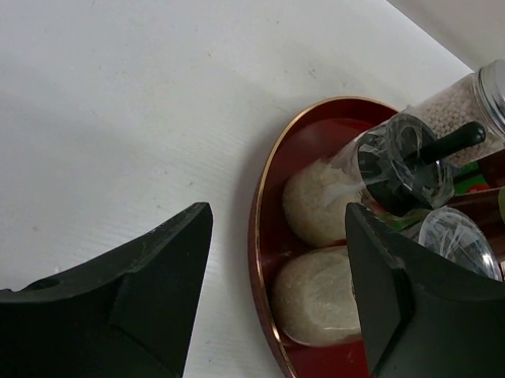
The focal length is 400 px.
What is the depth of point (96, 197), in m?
0.23
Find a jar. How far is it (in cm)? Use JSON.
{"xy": [494, 96], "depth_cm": 25.1}
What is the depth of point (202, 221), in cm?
14.1
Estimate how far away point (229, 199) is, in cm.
28.4
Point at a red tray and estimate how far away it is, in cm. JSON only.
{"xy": [330, 375], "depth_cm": 27.6}
